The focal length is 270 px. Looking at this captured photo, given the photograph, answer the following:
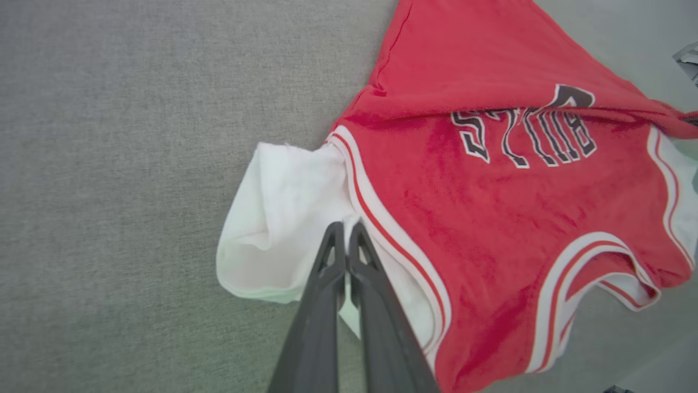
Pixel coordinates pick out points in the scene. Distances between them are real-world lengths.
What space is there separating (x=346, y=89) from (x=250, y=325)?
15.4 centimetres

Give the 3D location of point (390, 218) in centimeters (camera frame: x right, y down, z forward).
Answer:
(2.4, 1.7, 15.0)

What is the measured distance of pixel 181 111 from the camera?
0.505 ft

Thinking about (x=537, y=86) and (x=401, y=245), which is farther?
(x=537, y=86)

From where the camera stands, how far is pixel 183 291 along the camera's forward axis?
0.414ft

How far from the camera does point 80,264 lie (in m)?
0.119

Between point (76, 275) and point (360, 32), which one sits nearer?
point (76, 275)

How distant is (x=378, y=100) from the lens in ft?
0.554

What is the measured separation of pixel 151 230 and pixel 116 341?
51 millimetres

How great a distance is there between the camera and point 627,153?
9.08 inches

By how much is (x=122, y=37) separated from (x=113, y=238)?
0.451 feet

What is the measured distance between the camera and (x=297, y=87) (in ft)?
0.580

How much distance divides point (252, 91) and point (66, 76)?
0.110 meters

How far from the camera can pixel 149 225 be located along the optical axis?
13.0 centimetres

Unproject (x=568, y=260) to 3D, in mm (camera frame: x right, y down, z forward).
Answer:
(147, 48, 173)

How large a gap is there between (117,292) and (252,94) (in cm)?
12.6

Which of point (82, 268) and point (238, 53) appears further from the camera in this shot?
point (238, 53)

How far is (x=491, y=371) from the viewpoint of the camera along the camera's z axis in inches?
5.69

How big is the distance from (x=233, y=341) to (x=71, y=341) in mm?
69

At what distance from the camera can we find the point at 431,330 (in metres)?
0.131

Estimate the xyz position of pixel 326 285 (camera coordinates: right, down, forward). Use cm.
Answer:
(-0.5, 2.6, 7.1)
